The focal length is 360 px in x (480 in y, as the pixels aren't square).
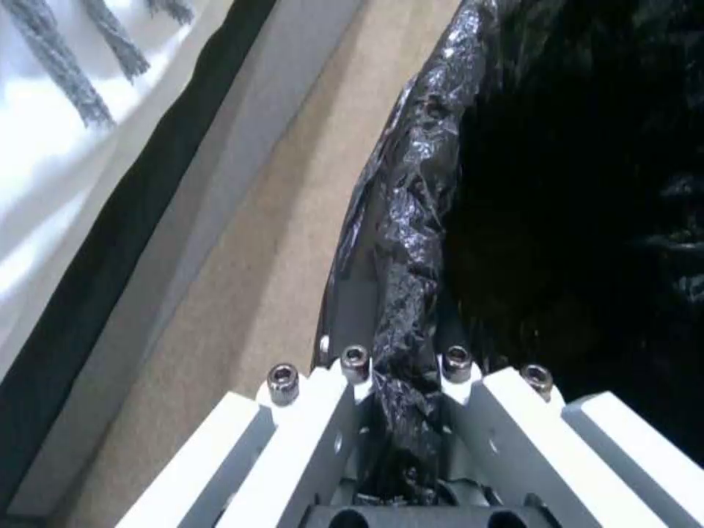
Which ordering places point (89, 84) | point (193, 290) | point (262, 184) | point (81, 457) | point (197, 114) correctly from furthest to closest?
point (262, 184) → point (193, 290) → point (81, 457) → point (197, 114) → point (89, 84)

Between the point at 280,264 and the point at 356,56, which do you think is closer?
the point at 280,264

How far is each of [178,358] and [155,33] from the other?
363mm

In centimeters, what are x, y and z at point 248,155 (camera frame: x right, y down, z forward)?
(-18.5, -14.6, 62.2)

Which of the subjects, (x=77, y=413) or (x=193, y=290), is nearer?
(x=77, y=413)

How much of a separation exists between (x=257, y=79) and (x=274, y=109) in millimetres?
71

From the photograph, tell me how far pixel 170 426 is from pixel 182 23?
0.381 meters

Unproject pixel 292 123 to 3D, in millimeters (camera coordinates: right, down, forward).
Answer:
(-123, -215, 716)

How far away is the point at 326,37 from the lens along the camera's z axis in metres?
0.759

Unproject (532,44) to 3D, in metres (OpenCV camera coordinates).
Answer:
(0.079, -0.074, 0.158)

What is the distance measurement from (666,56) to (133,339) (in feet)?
1.900

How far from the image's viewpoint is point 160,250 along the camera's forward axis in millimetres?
503

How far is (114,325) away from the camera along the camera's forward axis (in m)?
0.466

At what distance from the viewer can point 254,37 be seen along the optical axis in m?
0.509

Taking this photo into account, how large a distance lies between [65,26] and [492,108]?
24.3 cm

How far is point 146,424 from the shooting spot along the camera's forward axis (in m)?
0.486

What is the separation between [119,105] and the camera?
0.819 ft

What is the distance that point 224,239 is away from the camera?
61.1 centimetres

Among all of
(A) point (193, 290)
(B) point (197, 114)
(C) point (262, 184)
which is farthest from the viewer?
(C) point (262, 184)

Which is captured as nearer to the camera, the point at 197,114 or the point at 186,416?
the point at 197,114

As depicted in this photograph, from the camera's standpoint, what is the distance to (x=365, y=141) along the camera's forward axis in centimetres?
67.2

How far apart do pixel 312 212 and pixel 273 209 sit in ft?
0.229

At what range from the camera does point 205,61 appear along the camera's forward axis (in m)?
0.388
